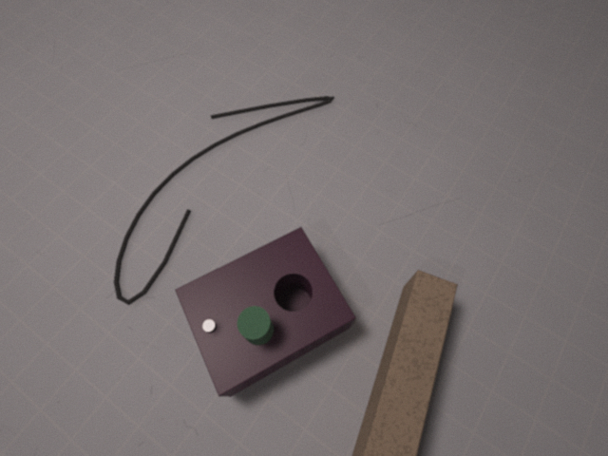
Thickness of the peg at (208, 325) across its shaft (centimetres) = 0.7
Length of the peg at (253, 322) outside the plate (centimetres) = 2.5
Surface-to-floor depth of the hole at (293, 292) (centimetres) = 3.7
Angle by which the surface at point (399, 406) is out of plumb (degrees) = 90
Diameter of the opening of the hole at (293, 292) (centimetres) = 2.6
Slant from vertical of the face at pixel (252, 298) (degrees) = 90
